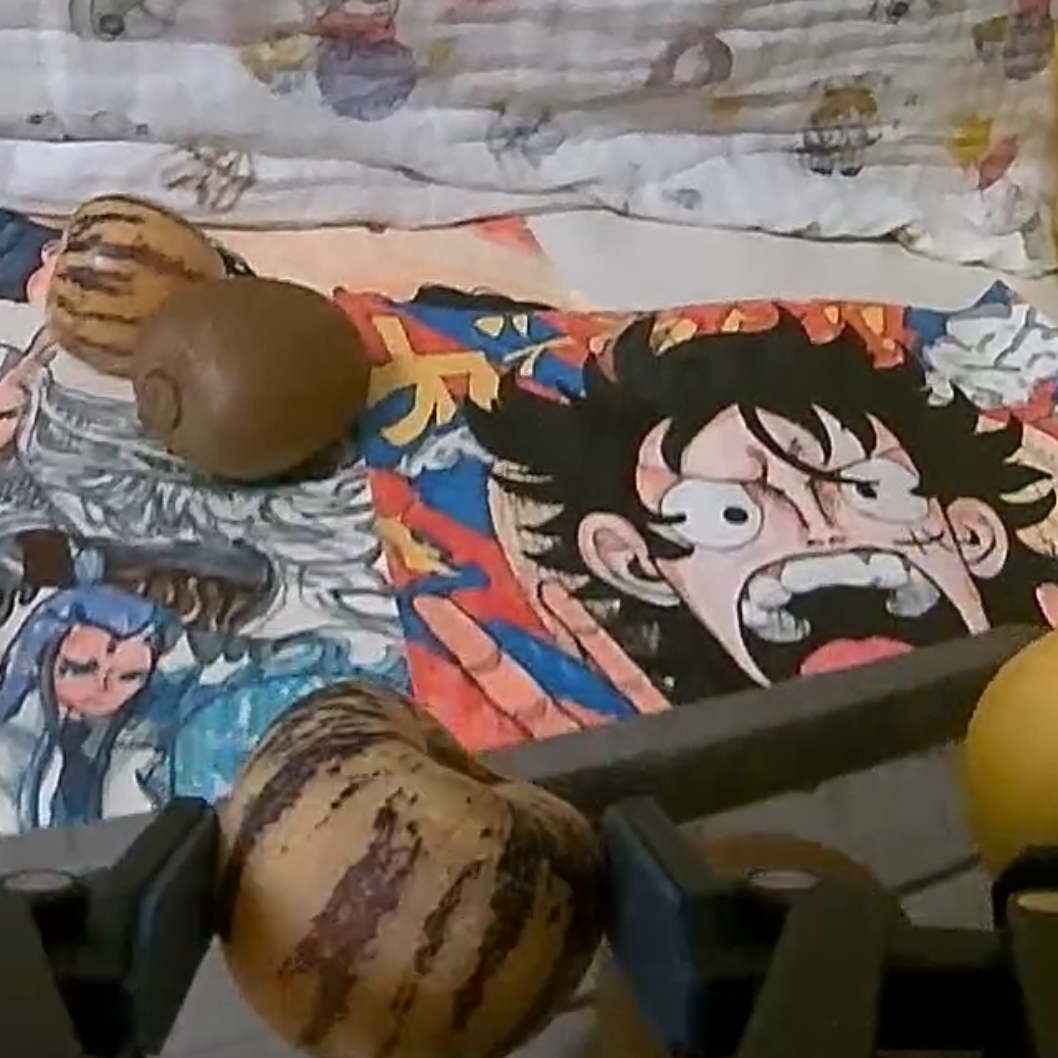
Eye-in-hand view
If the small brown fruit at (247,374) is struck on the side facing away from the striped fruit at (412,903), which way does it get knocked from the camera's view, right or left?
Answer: Right
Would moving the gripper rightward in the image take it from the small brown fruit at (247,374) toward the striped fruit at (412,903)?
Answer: Yes
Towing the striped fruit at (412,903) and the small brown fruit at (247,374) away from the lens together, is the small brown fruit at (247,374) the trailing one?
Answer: No
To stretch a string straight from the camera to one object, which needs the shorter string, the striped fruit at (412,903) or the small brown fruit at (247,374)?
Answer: The striped fruit
